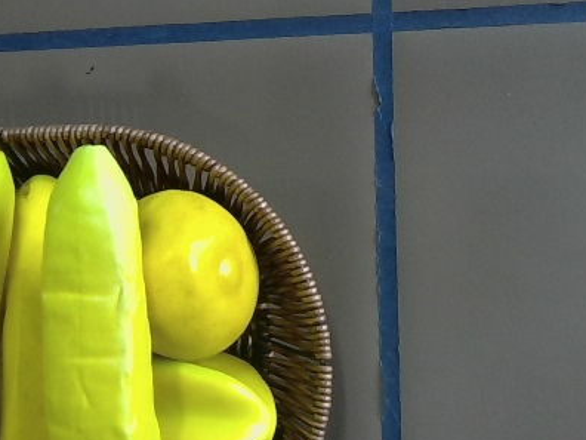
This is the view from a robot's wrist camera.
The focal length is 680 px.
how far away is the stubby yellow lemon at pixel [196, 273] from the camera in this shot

298 mm

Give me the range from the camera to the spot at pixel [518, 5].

334 mm

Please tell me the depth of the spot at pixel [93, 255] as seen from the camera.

262 mm

